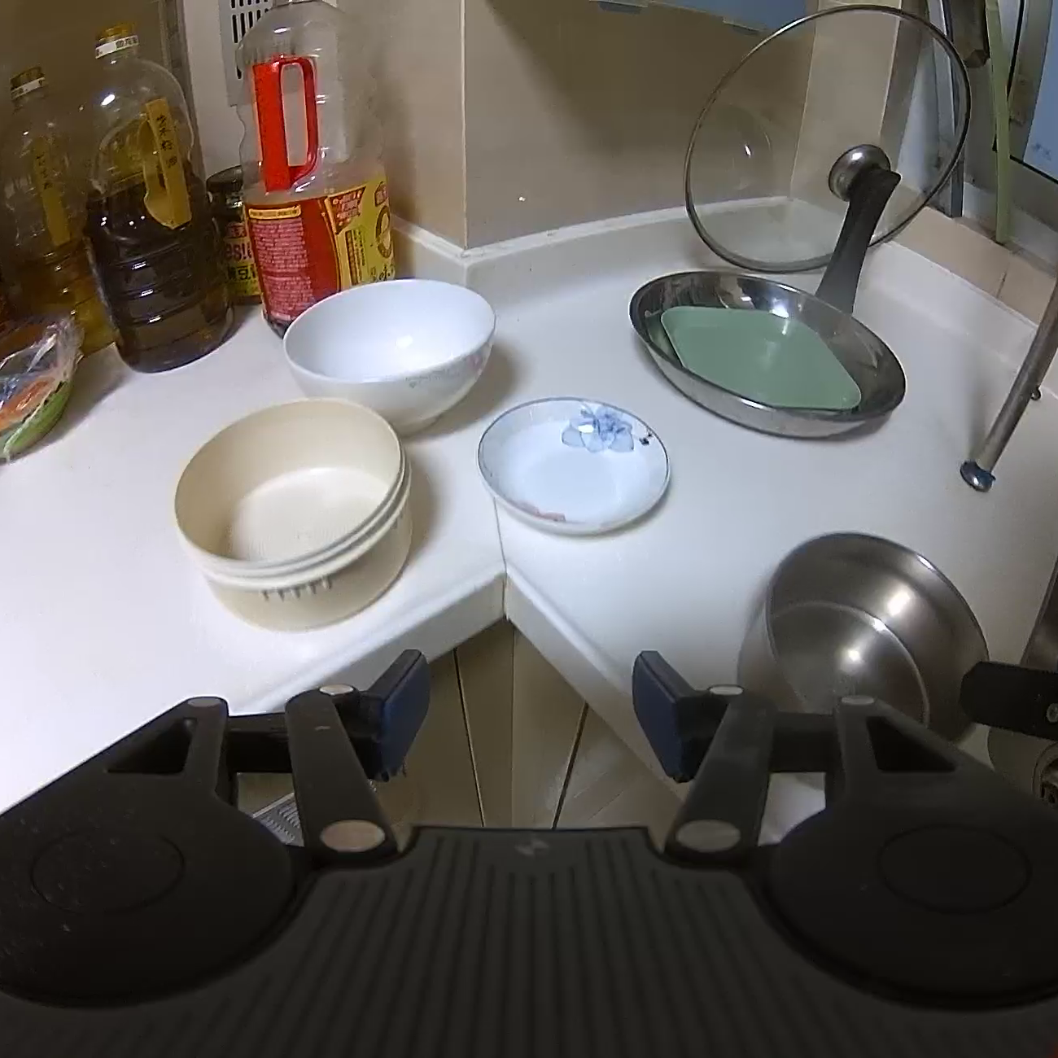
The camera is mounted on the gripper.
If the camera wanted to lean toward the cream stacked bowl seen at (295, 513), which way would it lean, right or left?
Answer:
left
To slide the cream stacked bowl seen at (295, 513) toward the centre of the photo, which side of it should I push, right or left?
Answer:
left
